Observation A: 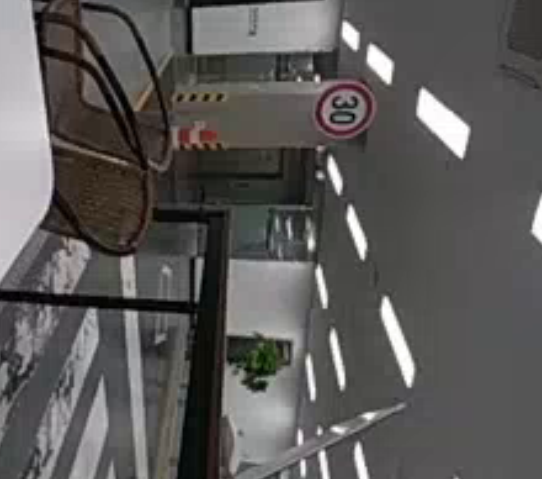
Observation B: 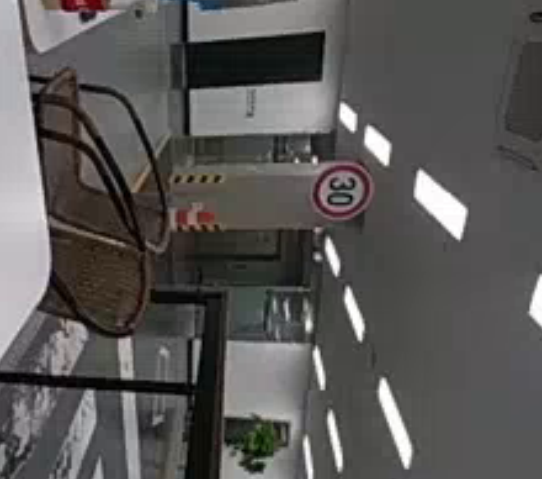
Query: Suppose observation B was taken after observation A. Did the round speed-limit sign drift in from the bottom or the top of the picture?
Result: the top
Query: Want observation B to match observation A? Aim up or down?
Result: down
